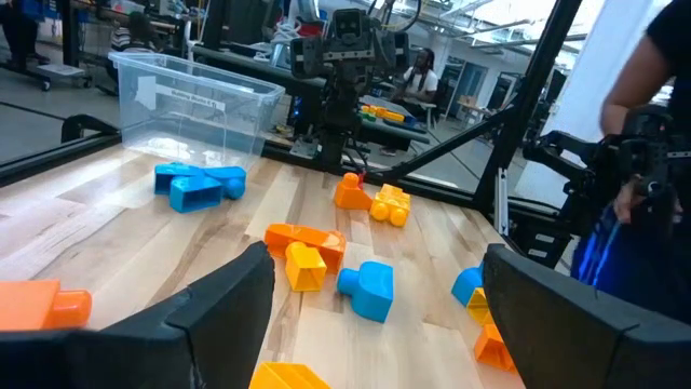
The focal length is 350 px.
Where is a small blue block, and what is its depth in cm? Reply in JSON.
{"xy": [231, 176], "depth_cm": 51.5}
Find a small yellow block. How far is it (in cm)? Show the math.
Pixel: (306, 266)
Endpoints: (306, 246), (306, 291)
Apparent span = 291 - 246 = 45 px
Physical span ≈ 4.8 cm
Depth = focal length · physical span / apparent span = 350 · 4.8 / 45 = 37.3 cm
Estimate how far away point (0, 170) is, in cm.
39.8
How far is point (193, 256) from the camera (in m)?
0.373
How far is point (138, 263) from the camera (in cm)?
34.1
